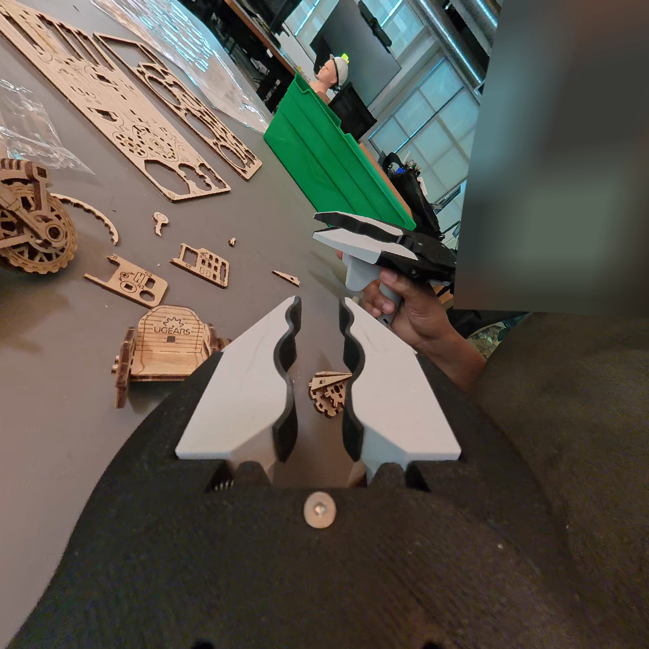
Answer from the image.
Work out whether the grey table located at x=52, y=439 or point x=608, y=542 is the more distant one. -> point x=608, y=542
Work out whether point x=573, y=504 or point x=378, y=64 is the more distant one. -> point x=378, y=64
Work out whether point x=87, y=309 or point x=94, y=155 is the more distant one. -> point x=94, y=155
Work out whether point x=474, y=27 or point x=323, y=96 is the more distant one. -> point x=474, y=27
